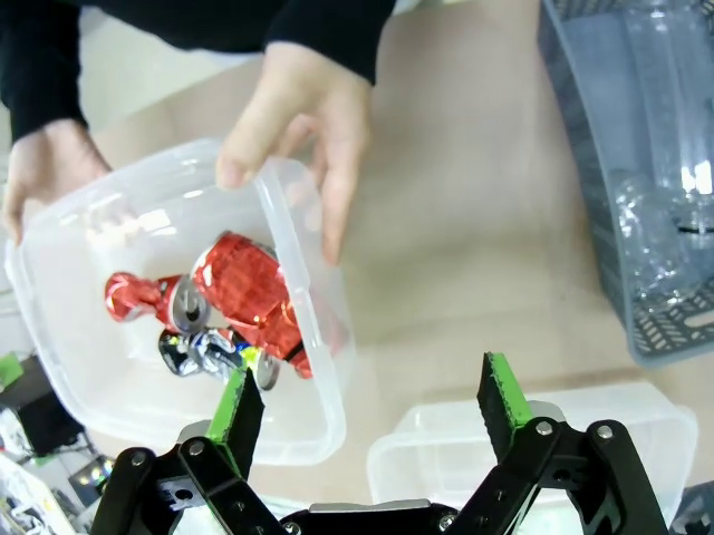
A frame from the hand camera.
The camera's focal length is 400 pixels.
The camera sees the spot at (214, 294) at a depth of 10.8 inches.
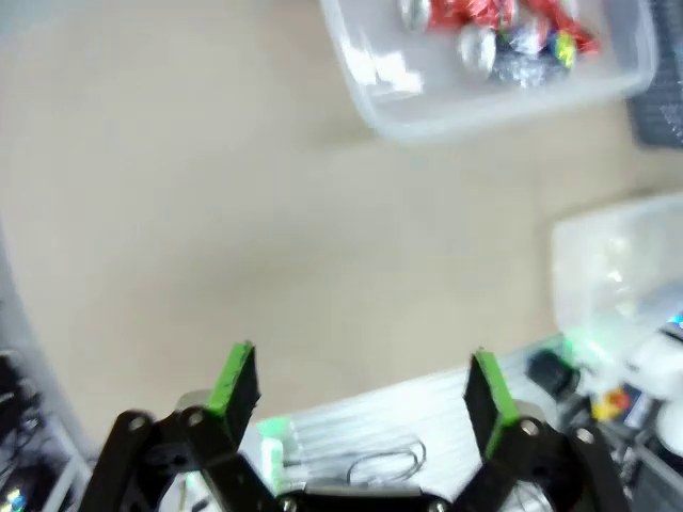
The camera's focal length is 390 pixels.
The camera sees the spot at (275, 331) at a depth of 18.0 inches.
